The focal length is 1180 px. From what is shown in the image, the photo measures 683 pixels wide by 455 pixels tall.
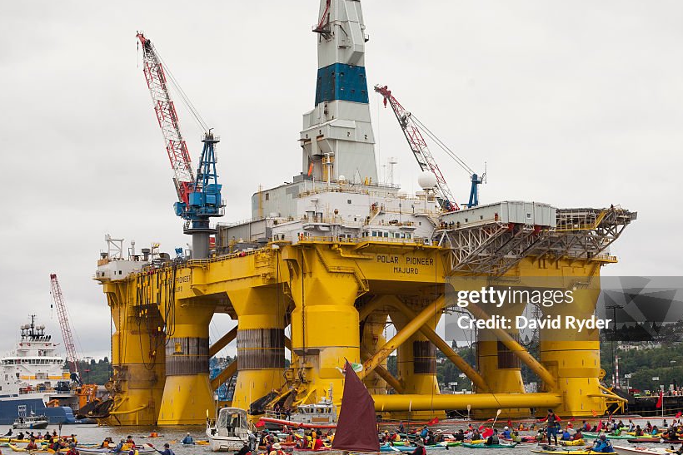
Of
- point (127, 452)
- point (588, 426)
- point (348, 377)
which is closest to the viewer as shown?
point (348, 377)

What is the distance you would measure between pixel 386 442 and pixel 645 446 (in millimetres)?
14553

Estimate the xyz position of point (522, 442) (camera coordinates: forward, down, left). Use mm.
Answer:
(72663, 13246, -11122)

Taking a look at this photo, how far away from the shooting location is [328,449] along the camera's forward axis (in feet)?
220

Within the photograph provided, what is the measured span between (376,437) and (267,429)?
25438mm

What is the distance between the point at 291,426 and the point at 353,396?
978 inches

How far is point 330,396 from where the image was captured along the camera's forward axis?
78404mm

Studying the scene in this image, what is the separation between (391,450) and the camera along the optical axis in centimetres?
6288

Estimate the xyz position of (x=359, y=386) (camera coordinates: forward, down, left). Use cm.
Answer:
(5311, 713, -80)

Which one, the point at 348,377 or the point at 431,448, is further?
the point at 431,448

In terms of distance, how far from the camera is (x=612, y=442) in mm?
69200

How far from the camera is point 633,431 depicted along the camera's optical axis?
75.5 m

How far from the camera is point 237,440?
66.4 m

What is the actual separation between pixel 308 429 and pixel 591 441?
17562 mm

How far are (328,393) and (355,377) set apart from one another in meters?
25.9

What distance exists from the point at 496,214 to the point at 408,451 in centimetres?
2205

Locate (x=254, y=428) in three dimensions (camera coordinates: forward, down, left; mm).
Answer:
(78011, 13237, 5712)

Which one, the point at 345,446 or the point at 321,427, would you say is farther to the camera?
the point at 321,427

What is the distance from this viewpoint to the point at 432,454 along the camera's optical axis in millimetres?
63473

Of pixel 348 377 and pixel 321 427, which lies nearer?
pixel 348 377

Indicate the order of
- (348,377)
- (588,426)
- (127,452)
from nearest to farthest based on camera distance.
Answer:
(348,377)
(127,452)
(588,426)

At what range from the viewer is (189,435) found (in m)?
73.6

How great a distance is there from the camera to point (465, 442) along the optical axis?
69.5 meters
